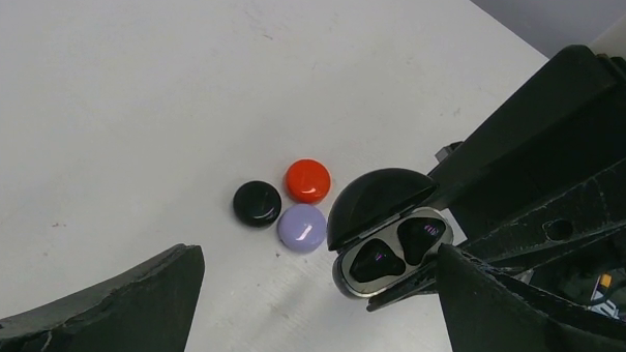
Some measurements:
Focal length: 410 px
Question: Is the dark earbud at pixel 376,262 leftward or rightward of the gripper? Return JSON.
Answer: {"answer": "right"}

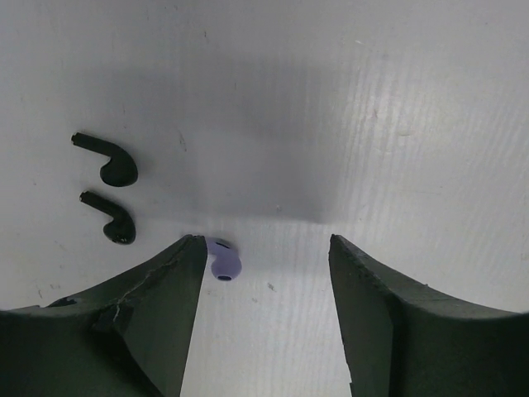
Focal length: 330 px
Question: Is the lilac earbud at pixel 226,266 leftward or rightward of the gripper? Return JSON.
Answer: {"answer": "left"}

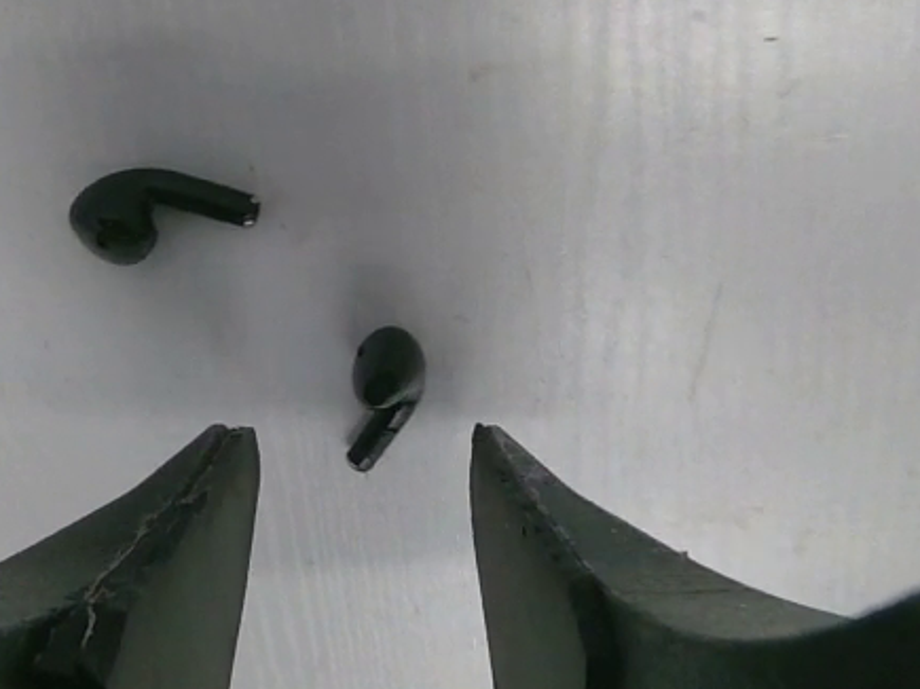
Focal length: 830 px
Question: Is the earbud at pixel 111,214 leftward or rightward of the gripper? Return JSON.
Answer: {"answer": "left"}

